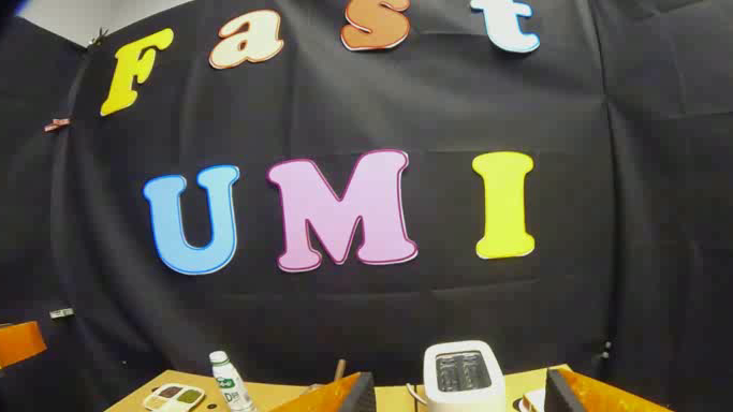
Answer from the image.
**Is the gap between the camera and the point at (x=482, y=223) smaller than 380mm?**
no

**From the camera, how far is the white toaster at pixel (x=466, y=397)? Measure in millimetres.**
The depth is 415mm.

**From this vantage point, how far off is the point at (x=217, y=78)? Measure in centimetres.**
I'd estimate 95.0cm.

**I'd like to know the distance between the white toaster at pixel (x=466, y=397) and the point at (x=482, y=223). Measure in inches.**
Straight line: 21.8in.

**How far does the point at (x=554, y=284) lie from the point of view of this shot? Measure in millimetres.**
The depth is 835mm.

